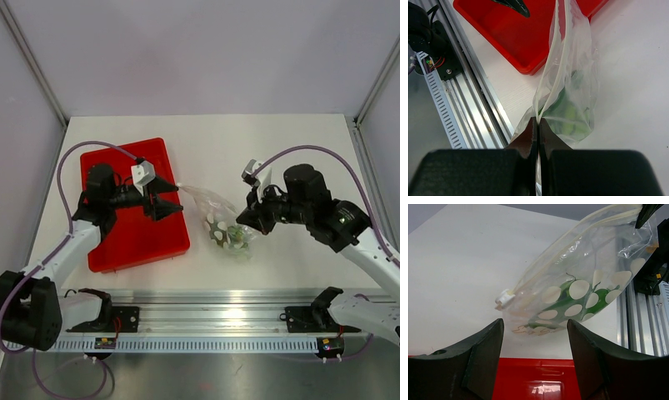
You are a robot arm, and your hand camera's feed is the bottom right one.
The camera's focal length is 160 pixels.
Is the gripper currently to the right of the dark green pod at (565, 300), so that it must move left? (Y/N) N
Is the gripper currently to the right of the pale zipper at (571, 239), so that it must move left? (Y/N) N
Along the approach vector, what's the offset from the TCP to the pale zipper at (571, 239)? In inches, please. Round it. Approximately 3 inches.
